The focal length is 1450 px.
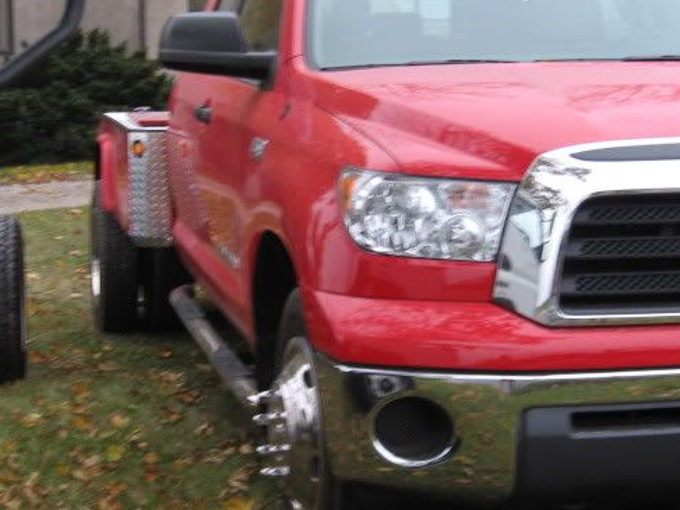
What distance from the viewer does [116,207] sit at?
723cm

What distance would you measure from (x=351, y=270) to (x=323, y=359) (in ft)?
0.80

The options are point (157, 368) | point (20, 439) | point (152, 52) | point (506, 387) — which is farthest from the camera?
point (152, 52)

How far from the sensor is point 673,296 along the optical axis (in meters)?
3.61

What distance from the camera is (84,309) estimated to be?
29.1ft

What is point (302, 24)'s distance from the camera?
4.86 meters

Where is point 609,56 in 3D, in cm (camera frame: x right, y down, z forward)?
(88, -65, 473)

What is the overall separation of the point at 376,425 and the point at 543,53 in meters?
1.64

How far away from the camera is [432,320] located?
3.58 m

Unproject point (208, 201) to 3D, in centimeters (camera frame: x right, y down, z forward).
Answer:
(-51, -21, 572)

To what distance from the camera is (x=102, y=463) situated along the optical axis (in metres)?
5.66

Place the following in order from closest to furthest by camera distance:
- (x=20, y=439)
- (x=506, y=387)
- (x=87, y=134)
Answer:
(x=506, y=387) → (x=20, y=439) → (x=87, y=134)

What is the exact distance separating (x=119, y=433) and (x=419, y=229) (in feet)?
8.92

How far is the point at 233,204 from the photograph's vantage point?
5.14 m

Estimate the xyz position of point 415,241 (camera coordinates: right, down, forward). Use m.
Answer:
(0.19, -0.04, 3.66)

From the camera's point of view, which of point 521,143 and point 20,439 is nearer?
point 521,143

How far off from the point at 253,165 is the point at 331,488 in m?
1.31

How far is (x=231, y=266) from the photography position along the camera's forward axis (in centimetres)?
525

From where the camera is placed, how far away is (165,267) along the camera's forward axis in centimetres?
756

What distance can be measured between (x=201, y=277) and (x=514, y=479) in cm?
277

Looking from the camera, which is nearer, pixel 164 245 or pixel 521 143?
pixel 521 143

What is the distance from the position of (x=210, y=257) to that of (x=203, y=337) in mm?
344
